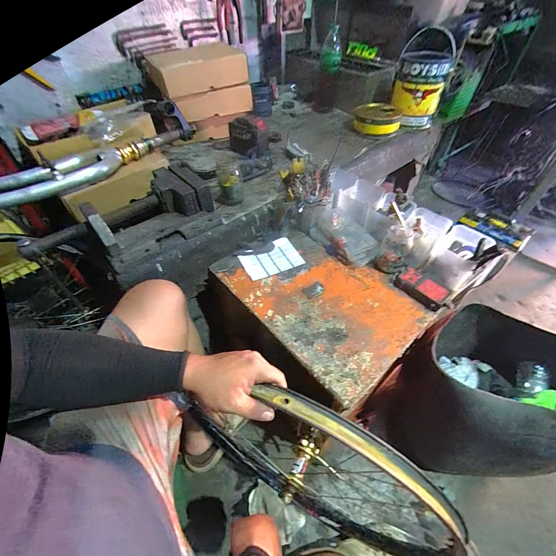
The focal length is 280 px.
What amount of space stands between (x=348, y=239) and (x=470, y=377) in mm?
458

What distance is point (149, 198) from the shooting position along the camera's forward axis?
633 millimetres

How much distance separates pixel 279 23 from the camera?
1033 millimetres

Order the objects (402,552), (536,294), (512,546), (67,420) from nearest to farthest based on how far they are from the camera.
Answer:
1. (67,420)
2. (402,552)
3. (512,546)
4. (536,294)

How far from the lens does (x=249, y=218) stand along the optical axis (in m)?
0.716

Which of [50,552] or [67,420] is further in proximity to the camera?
[67,420]

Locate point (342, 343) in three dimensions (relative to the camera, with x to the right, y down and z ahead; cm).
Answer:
(12.6, 12.7, 54.4)

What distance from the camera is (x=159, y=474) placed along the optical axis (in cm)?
44.4

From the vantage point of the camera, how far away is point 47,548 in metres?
0.214

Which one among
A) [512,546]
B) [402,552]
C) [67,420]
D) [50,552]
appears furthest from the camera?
[512,546]

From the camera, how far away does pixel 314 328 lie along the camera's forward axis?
567mm

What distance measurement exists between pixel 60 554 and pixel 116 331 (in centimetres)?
32.4

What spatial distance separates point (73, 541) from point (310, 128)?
1233mm

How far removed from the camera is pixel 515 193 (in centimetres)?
153.2

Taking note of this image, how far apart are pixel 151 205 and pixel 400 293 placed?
597 mm

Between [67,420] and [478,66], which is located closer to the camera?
[67,420]

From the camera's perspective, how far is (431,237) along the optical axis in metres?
0.689

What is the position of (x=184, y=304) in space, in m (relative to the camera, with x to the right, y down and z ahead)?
(-0.188, 0.053, 0.564)

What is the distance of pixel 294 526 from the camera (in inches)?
27.62

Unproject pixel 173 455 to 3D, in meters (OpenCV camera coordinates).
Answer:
(-0.183, 0.310, 0.489)

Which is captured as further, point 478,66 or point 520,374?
point 478,66

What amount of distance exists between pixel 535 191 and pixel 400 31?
0.857 metres

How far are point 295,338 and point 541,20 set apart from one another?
234.7 centimetres
